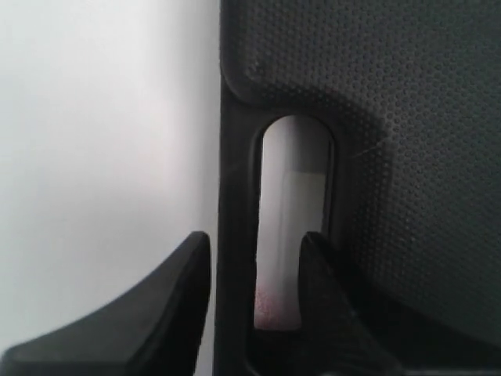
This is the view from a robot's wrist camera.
Alignment to the handle bar @ column 236, row 204, two components please: lateral and vertical.
1: left: 0.6 centimetres, down: 2.3 centimetres
2: left: 0.6 centimetres, up: 2.3 centimetres
=> 2: left: 0.6 centimetres, up: 2.3 centimetres
TCP to the cut-out @ column 293, row 197, side/vertical/depth components?
=> right: 1.8 centimetres, up: 0.5 centimetres, forward: 5.1 centimetres
fingers to the case @ column 415, row 103 how far
1: 11.1 centimetres
2: 4.3 centimetres
3: 2.7 centimetres
4: 6.9 centimetres
=> 4: 6.9 centimetres
What is the depth gap between the gripper fingertips and the handle bar @ column 236, row 204, along the approach direction only?
=> 0.7 centimetres
